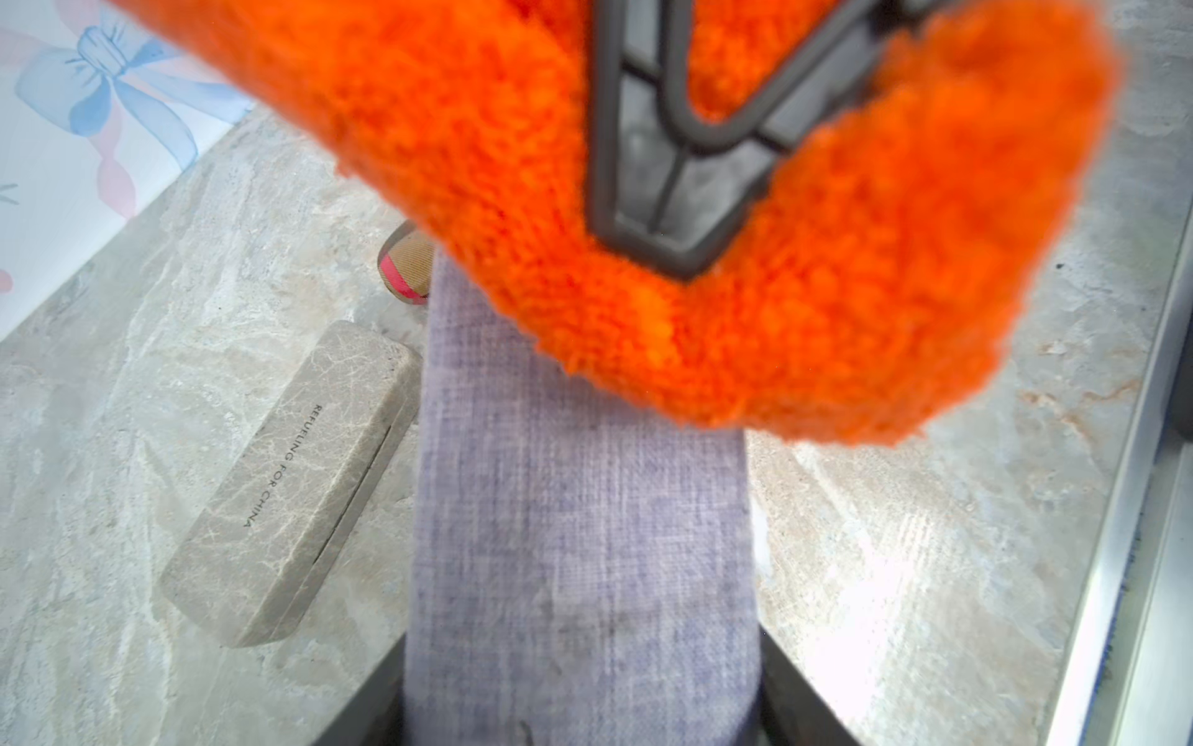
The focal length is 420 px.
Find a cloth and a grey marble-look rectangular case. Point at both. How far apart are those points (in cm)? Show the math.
Cloth: pixel (581, 633), depth: about 6.3 cm
Grey marble-look rectangular case: pixel (246, 571), depth: about 20.7 cm
Gap in the image plane: about 17.6 cm
Depth gap = 20.7 - 6.3 = 14.4 cm
Total distance = sqrt(gap in the image plane^2 + depth gap^2) = sqrt(17.6^2 + 14.4^2) = 22.7 cm
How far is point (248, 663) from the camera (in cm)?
22.3
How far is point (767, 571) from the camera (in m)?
0.20
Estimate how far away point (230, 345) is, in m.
0.32
